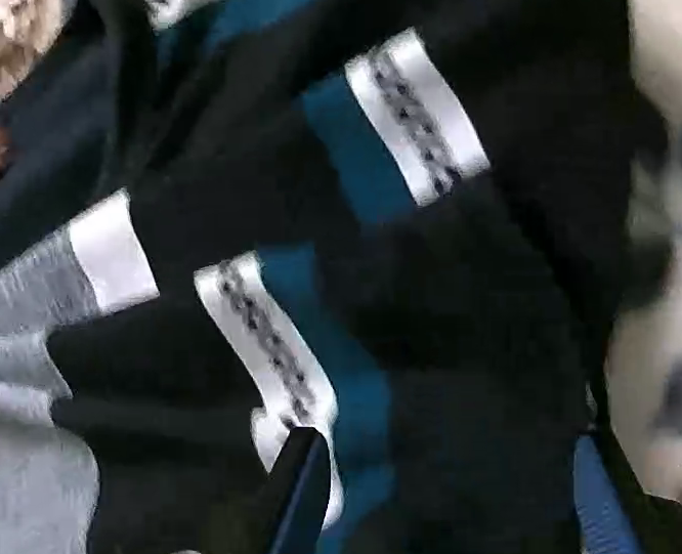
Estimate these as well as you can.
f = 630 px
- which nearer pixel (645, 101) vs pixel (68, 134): pixel (645, 101)
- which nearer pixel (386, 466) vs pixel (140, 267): pixel (386, 466)
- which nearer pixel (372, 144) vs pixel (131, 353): pixel (372, 144)
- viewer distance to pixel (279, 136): 167 millimetres
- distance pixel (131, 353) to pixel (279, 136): 81 millimetres
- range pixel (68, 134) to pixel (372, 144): 123 millimetres
